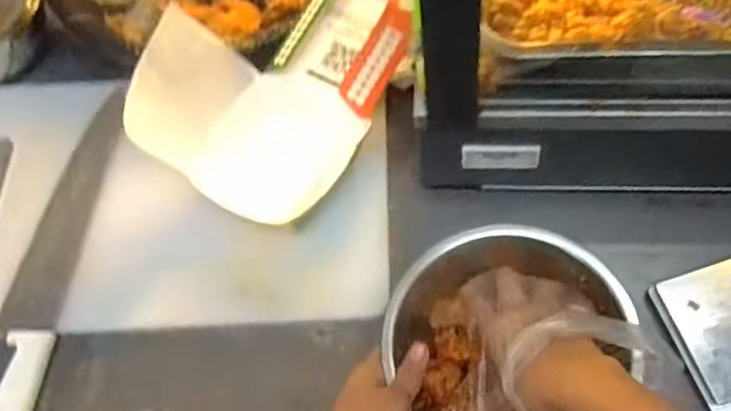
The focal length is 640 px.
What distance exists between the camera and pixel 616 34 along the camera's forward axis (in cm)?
42.2

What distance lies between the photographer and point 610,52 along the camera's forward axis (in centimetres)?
40.6

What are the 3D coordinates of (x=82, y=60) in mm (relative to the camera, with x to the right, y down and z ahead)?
(-285, -148, 682)

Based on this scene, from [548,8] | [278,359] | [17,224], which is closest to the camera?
[548,8]

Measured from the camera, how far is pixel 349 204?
575mm

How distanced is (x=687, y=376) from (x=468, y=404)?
6.96 inches

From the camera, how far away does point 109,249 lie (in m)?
0.56

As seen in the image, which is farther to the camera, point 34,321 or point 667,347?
point 34,321

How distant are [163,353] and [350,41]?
0.30 meters

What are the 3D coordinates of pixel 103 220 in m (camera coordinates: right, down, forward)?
(-0.221, 0.013, 0.571)

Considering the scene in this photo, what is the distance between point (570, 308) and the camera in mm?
418

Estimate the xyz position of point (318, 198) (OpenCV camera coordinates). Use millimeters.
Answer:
(-36, -6, 515)

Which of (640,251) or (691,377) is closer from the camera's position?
(691,377)

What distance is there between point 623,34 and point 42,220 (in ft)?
1.66

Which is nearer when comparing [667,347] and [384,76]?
[667,347]

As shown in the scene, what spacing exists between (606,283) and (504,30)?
194mm

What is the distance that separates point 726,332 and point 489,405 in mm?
203

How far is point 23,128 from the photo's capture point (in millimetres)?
646

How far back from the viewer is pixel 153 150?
1.620 ft

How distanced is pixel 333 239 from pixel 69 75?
33.6cm

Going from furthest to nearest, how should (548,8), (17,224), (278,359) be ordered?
(17,224), (278,359), (548,8)

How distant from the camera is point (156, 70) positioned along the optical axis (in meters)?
0.50

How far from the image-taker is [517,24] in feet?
1.48
